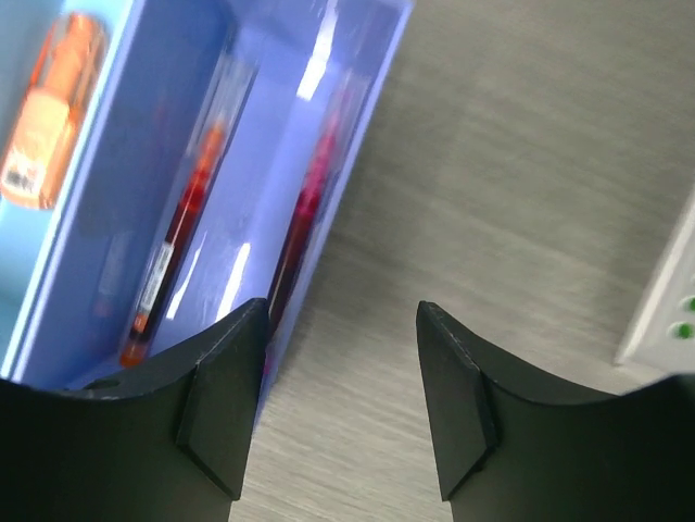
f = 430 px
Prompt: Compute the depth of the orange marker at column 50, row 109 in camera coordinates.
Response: About 17.5 centimetres

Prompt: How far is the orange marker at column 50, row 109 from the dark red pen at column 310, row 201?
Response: About 11.4 centimetres

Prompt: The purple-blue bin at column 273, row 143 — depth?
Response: About 19.1 centimetres

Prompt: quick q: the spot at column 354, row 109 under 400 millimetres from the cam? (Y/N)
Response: Y

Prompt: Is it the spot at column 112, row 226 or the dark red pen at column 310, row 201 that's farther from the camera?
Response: The dark red pen at column 310, row 201

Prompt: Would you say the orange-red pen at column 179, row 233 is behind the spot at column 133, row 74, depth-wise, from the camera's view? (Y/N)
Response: Y

